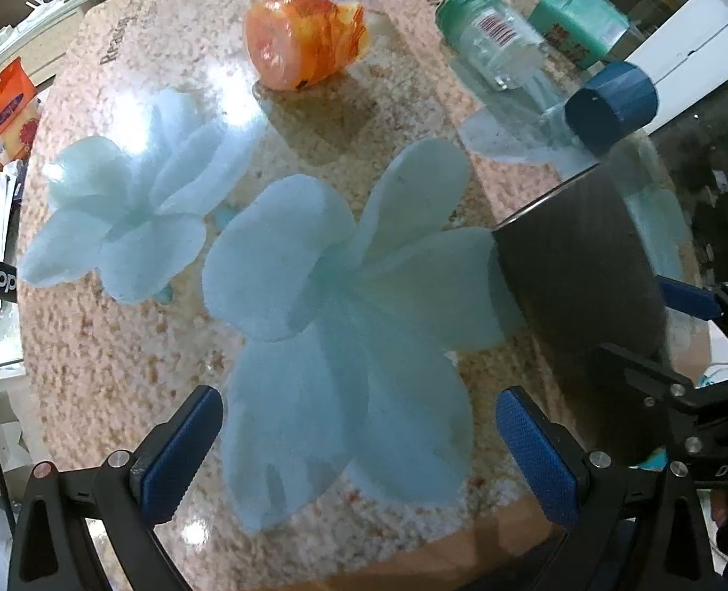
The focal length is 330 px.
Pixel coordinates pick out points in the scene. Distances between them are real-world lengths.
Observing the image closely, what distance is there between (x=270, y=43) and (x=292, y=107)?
4.6cm

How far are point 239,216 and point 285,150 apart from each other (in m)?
0.048

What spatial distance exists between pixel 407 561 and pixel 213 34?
15.68 inches

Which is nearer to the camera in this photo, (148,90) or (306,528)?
(306,528)

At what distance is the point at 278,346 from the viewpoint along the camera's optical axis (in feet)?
0.514

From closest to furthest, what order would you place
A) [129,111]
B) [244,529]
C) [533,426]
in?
1. [533,426]
2. [244,529]
3. [129,111]

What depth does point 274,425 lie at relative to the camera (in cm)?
15.0

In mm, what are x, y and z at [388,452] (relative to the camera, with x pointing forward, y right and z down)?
(157, 13, 82)

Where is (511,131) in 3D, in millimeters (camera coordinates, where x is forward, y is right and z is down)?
(207, 110, -123)

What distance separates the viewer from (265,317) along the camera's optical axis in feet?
0.518

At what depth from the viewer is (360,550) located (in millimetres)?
145

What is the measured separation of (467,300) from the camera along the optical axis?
177 millimetres

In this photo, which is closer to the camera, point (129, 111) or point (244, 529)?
point (244, 529)

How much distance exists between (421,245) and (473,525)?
0.570 ft

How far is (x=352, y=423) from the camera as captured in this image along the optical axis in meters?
0.157

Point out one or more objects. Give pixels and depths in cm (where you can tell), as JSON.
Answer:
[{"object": "blue cup", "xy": [612, 106], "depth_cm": 17.1}, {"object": "dark cup", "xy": [579, 282]}, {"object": "table", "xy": [104, 346], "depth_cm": 13.8}, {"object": "glass jar", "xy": [494, 47]}, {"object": "orange jar", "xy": [301, 47], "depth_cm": 13.4}]

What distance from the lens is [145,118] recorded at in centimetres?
16.1

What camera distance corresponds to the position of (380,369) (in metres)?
0.164
